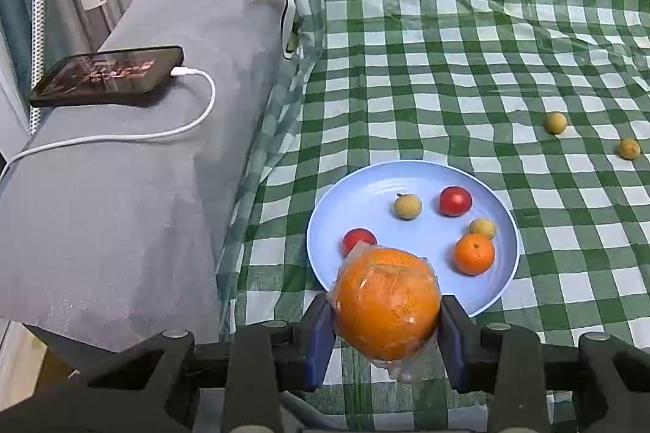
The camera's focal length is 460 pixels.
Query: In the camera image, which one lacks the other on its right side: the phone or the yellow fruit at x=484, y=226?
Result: the yellow fruit
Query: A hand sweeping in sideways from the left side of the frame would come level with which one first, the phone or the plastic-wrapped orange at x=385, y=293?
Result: the phone
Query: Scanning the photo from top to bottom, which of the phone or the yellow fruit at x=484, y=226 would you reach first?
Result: the phone
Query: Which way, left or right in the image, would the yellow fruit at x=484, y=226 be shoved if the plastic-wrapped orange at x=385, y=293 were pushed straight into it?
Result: right
